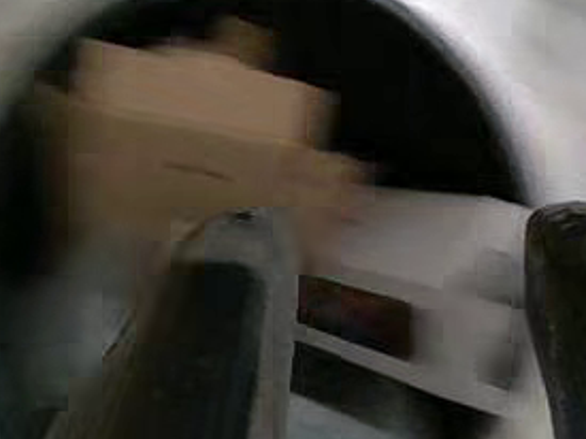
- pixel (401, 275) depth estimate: 43 centimeters.
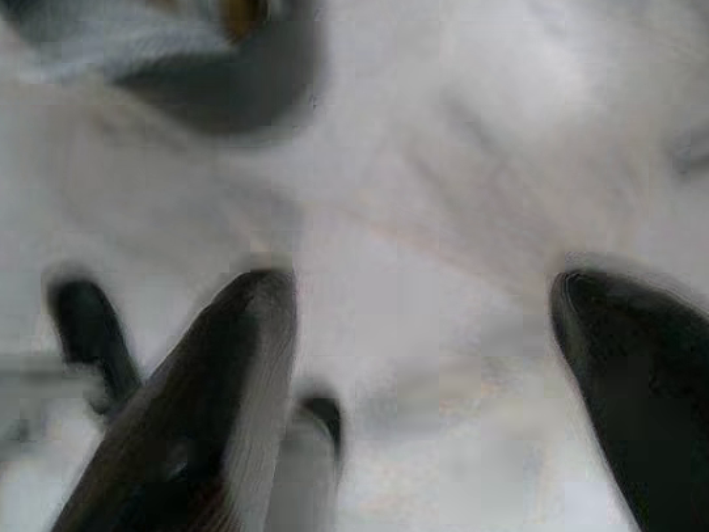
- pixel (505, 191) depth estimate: 64 centimeters.
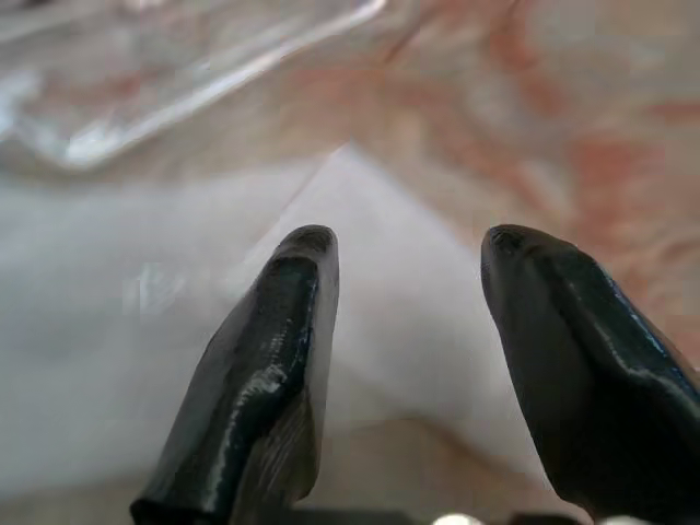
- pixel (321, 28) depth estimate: 21 centimeters.
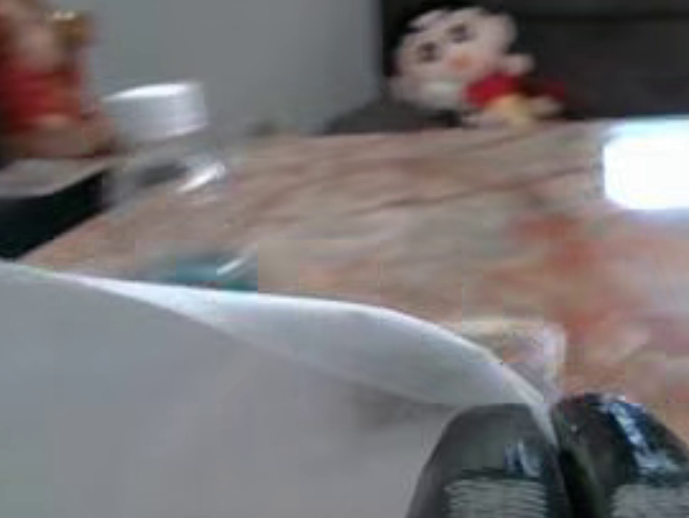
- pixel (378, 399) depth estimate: 10 centimeters.
